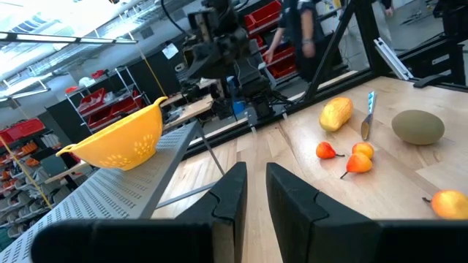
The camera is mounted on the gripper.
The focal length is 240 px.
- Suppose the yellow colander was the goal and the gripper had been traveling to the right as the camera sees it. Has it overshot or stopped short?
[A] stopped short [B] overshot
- [B] overshot
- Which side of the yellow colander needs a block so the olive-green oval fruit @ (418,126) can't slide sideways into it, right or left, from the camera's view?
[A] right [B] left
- [A] right
